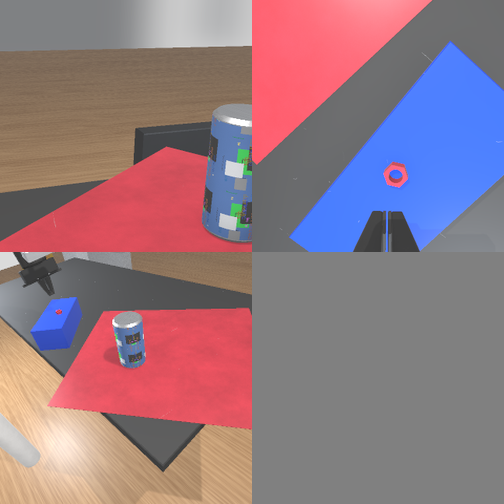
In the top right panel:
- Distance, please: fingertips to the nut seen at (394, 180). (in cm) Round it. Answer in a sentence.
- The gap is 5 cm.
